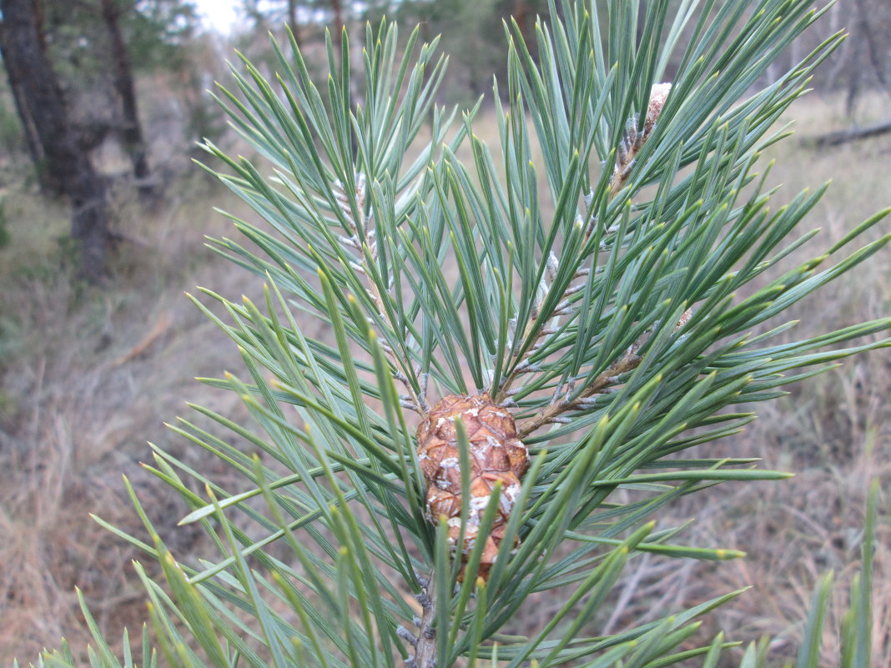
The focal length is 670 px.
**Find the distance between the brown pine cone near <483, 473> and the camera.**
140 mm

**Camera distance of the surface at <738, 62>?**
151 mm

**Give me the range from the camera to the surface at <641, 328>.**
145 mm

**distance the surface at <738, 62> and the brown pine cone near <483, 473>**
108 mm

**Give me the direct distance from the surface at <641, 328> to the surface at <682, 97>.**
59 mm

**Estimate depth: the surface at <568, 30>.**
175 mm

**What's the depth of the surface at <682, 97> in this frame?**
160 mm

